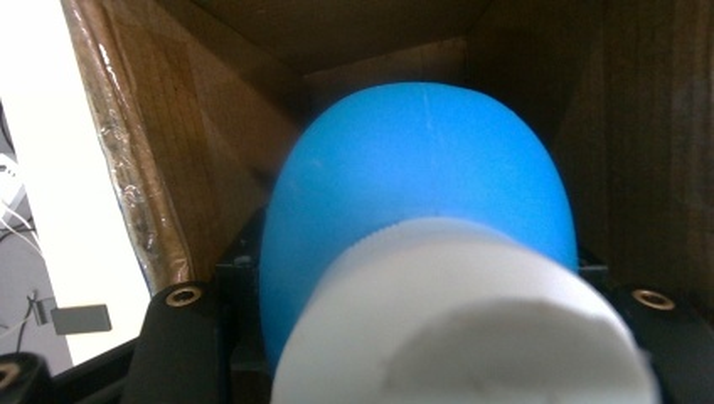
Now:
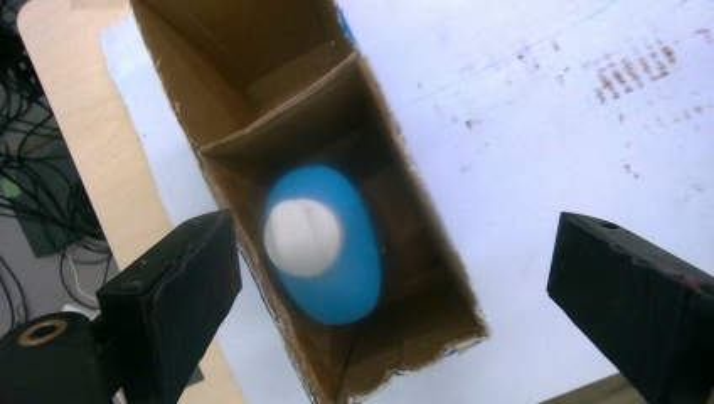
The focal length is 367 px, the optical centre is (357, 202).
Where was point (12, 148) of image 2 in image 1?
out of view
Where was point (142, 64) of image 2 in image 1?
out of view
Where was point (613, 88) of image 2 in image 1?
out of view
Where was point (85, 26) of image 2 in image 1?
out of view
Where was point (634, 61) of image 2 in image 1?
out of view
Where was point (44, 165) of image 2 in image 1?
out of view
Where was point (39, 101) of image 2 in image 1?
out of view
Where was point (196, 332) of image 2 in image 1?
on the gripper
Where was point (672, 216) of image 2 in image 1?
out of view
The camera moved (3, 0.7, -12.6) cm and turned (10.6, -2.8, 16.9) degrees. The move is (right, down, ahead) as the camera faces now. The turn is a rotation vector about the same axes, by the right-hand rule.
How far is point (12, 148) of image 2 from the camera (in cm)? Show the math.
Match in image 1: out of view, so can't triangulate
Depth by eye ≈ 110.0 cm
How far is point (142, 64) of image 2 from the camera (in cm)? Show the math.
Match in image 1: out of view, so can't triangulate
Depth by eye ≈ 37.5 cm
